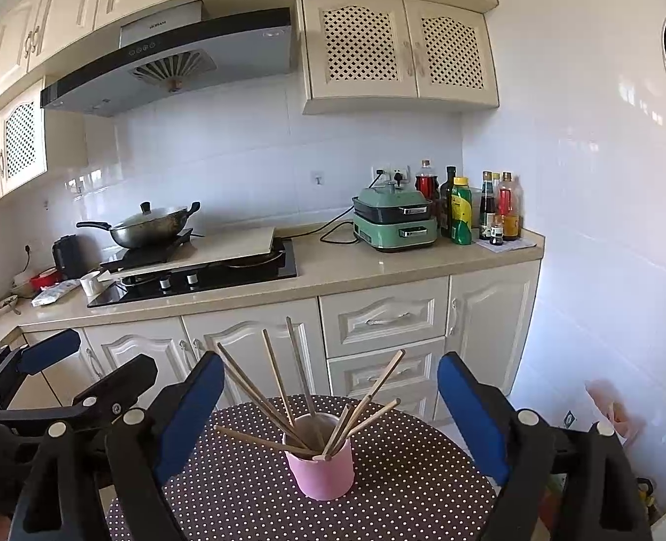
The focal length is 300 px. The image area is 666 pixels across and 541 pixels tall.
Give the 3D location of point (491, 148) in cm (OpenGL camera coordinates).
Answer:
(66.3, 51.0, -107.9)

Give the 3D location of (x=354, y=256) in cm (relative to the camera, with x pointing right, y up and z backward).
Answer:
(7.0, 4.6, -98.4)

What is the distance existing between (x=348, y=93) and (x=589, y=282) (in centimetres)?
97.4

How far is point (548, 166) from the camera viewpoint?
2.589ft

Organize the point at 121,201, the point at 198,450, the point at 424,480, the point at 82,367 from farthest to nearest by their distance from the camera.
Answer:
the point at 121,201 > the point at 82,367 > the point at 198,450 > the point at 424,480

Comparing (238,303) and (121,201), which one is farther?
(121,201)

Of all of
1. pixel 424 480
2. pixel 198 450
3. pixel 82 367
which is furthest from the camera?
pixel 82 367

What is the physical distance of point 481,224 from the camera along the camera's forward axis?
1.02 m

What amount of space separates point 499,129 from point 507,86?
7.45 inches

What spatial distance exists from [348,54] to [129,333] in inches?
44.88

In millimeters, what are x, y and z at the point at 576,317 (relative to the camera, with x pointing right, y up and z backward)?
(793, -148, -745)

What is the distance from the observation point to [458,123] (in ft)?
4.11

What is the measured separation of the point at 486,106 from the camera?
0.97m

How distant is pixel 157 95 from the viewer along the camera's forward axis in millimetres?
958

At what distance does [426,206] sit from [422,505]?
812 millimetres

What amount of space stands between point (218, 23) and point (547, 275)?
4.301 feet

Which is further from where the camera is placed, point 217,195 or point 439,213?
point 217,195

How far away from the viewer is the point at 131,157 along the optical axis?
107.8 cm

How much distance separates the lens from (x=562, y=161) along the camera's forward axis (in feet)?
2.37

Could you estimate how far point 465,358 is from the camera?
3.271 feet

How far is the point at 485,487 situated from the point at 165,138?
58.93 inches

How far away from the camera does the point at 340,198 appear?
1.30 m

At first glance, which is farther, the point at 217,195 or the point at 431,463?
the point at 217,195
